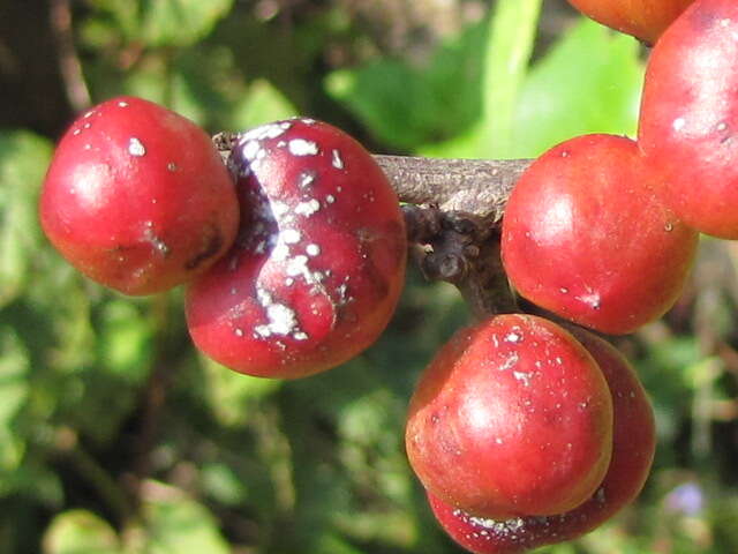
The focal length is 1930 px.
Quick sanity check: the ripe red fruit located at <301, 255> more than 73 mm out from the camera? Answer: yes
Please report the distance between the lens and the surface at <112, 270>. Reply in plain English. Answer: Depth: 119 mm.
How far from the camera would you say the surface at <541, 242> is? Reply in plain English. Answer: 120 mm from the camera.
Estimate depth: the surface at <345, 207>. Reply in plain English. Answer: The camera is 121 mm from the surface at <345, 207>.
i need the depth for the surface at <459, 464>
Reply in plain English. Answer: It's 121 mm away.
